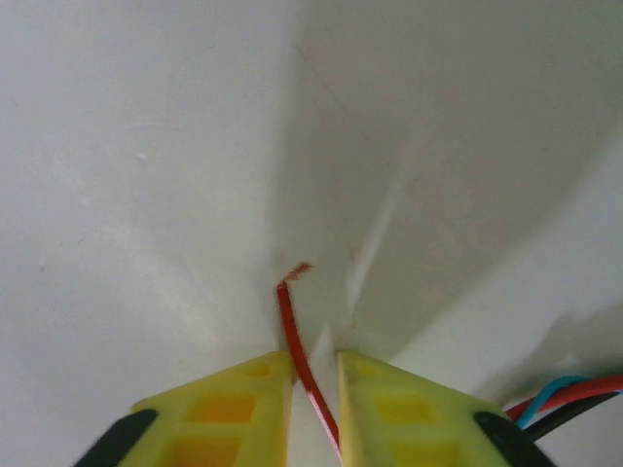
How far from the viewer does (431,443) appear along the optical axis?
59 mm

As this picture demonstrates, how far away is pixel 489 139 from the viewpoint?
0.082 m

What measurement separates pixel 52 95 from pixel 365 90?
0.226 ft

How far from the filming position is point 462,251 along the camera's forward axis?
87 mm

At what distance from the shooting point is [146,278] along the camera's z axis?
0.091 metres

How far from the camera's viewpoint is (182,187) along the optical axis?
86mm

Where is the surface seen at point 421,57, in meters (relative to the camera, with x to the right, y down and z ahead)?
(0.023, -0.037, 0.080)

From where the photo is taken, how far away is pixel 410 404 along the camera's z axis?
0.237ft

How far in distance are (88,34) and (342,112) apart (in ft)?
0.186

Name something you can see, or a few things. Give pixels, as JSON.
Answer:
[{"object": "red cable", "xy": [289, 311]}]

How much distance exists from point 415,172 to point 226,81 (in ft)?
0.149

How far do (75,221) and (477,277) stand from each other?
0.094 metres

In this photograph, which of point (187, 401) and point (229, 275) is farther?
point (229, 275)

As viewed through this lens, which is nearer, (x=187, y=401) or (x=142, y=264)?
(x=187, y=401)

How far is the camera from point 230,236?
8.8cm

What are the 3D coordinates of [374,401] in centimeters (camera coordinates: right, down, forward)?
(1.2, 3.0, 6.9)

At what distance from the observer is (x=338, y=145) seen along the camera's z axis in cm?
8.4
